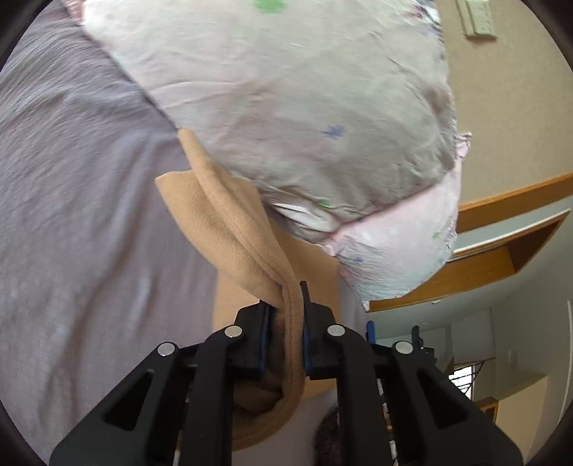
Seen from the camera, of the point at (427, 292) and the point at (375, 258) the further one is the point at (427, 292).
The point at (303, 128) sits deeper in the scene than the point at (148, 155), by 3.2cm.
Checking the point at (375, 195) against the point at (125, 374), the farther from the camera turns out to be the point at (375, 195).
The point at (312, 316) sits 9.0cm from the camera.
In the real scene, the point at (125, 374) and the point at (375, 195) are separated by 35.8cm, point to point.
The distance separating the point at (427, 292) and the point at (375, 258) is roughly 154.0cm.
